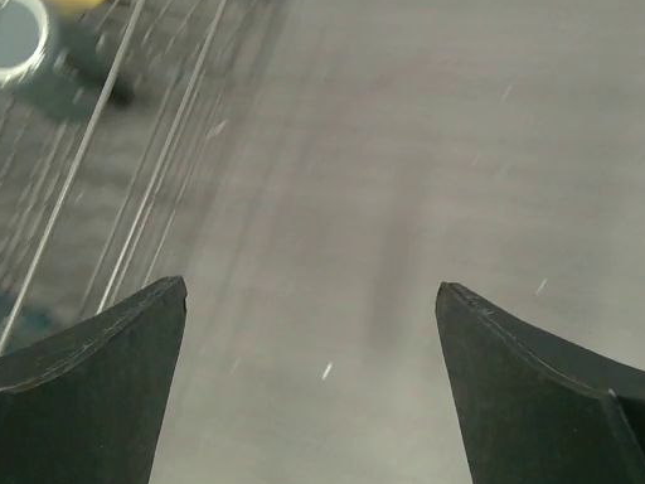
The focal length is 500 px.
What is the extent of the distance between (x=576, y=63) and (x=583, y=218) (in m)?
0.121

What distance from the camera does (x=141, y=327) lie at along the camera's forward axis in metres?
0.114

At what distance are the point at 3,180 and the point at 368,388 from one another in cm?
42.7

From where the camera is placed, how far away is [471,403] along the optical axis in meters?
0.118

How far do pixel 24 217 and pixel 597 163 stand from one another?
1.711ft

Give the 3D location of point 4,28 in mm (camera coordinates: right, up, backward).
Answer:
(-248, 167, -376)

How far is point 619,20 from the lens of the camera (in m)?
0.369

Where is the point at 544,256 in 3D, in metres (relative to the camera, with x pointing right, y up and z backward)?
(0.162, -0.011, -0.359)

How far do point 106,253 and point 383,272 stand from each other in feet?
0.862

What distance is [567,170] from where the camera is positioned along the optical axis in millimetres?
364

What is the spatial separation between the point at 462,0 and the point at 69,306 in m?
0.448

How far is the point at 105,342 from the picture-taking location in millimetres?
95

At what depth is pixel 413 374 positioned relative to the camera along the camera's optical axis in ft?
1.221

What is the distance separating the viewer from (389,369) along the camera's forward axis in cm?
37.7

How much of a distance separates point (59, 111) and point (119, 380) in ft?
1.322

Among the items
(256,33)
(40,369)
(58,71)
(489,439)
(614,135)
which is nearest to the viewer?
(40,369)

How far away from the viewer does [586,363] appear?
85 mm

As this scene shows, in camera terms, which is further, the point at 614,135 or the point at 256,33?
the point at 256,33

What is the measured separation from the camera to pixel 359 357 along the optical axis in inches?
15.18

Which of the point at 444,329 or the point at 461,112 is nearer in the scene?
the point at 444,329

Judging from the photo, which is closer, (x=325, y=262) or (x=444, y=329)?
(x=444, y=329)

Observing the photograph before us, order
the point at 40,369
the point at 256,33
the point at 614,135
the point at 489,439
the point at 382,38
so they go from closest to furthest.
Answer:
1. the point at 40,369
2. the point at 489,439
3. the point at 614,135
4. the point at 382,38
5. the point at 256,33

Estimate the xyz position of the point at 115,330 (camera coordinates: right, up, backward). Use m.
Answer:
(-0.043, -0.018, -0.101)
